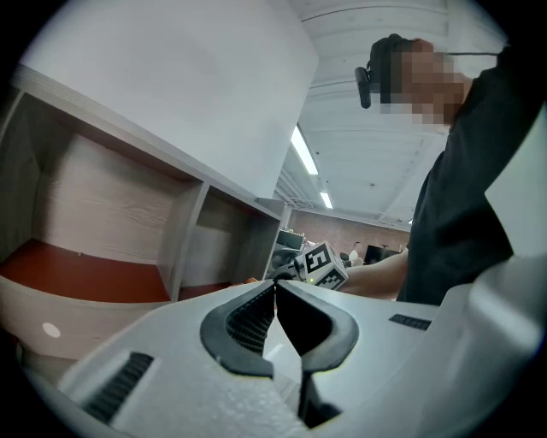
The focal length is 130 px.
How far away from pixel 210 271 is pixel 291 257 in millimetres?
575

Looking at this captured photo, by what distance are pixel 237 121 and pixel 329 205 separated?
4.136 m

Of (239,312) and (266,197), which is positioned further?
(266,197)

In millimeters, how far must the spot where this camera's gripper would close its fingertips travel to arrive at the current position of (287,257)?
755

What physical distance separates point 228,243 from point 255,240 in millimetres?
91

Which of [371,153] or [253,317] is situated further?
[371,153]

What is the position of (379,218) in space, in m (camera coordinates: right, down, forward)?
(3.768, 0.055, 3.793)

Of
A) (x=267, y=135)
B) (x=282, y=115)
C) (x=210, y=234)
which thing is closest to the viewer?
(x=210, y=234)

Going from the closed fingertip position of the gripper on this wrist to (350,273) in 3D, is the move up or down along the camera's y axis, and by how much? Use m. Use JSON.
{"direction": "down", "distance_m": 0.076}

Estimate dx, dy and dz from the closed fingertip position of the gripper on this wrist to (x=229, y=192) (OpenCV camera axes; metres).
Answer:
(-0.087, -0.098, 0.117)

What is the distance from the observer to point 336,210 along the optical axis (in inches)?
177.93

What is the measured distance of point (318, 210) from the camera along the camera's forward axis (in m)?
4.750

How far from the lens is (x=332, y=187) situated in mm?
3482

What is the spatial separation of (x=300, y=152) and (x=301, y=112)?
1.999 ft

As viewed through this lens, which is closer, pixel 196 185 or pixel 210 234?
pixel 196 185

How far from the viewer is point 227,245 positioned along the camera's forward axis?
408 mm

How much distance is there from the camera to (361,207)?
3890mm

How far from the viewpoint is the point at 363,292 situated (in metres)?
0.235

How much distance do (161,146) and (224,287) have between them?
0.429 m

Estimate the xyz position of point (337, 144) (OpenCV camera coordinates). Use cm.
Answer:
(111.1, -126.3, 192.8)

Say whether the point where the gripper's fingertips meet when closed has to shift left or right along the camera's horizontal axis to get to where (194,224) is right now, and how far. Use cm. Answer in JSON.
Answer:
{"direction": "left", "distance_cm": 12.9}

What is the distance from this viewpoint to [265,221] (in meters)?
0.417

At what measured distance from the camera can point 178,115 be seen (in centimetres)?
20.3

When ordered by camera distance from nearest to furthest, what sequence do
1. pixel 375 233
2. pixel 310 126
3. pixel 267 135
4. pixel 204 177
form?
1. pixel 204 177
2. pixel 267 135
3. pixel 310 126
4. pixel 375 233

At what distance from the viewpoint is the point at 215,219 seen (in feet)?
1.156

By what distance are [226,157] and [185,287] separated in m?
0.387

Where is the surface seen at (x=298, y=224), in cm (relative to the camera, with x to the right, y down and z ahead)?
(103.0, 30.2, 508.4)
